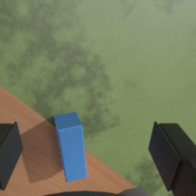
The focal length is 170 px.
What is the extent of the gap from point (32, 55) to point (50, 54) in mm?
18

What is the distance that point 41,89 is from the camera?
177 millimetres

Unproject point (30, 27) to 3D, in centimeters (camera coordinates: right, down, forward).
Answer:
(-6.4, -6.7, 15.2)

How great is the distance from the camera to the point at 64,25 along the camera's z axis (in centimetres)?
16.2

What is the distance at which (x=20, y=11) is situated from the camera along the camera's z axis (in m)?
0.144

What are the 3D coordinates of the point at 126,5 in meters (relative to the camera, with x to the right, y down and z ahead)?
(0.029, -0.096, 0.175)

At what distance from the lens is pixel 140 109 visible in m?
0.234

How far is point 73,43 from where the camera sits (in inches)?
6.73

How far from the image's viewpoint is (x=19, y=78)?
0.165 meters

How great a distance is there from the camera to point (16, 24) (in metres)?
0.147

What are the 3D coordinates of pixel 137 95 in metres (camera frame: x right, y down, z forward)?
(0.052, -0.003, 0.224)

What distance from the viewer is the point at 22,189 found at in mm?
218

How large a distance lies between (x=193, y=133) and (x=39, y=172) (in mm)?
251

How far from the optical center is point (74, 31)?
6.57 inches
